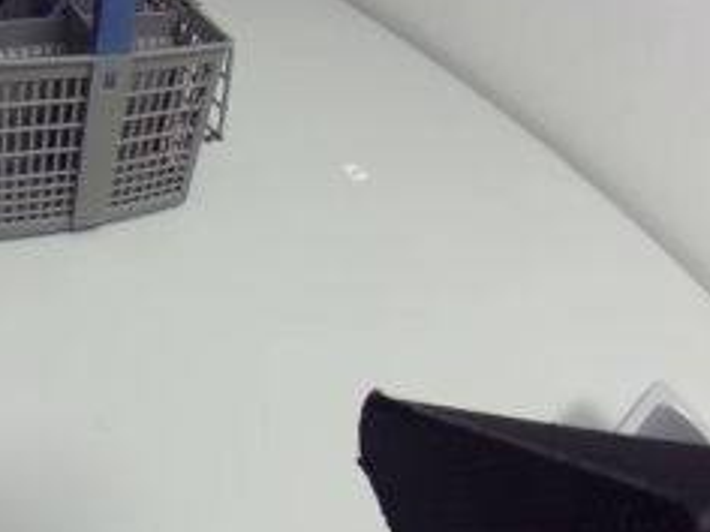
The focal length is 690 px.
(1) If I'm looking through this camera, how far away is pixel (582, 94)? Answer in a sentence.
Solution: The estimated depth of pixel (582, 94) from the camera is 66.0 centimeters.
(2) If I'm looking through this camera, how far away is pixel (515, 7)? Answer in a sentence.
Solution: The estimated depth of pixel (515, 7) from the camera is 67.4 centimeters.
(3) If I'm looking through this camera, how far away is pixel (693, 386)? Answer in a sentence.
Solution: The estimated depth of pixel (693, 386) from the camera is 48.4 centimeters.
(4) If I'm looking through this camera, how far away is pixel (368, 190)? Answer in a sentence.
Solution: The estimated depth of pixel (368, 190) from the camera is 50.7 centimeters.
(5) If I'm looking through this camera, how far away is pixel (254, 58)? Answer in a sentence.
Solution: The estimated depth of pixel (254, 58) from the camera is 60.2 centimeters.
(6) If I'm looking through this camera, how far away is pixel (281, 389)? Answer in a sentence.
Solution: The estimated depth of pixel (281, 389) from the camera is 34.5 centimeters.
